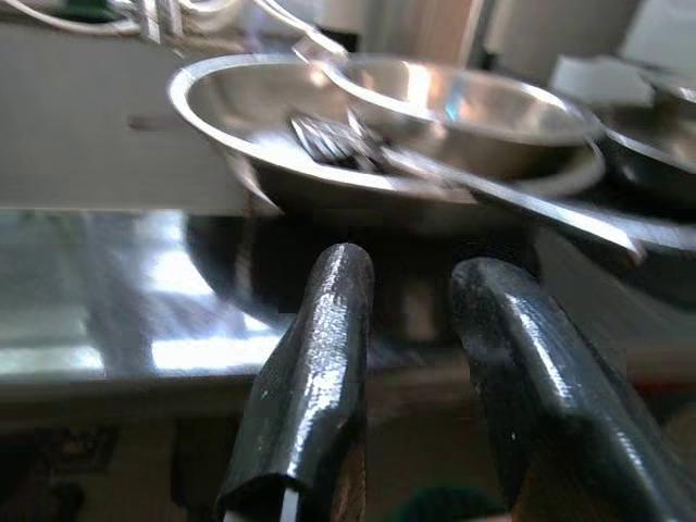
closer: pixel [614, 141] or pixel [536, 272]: pixel [536, 272]
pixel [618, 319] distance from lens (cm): 15.1
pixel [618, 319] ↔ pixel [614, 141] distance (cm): 12.3
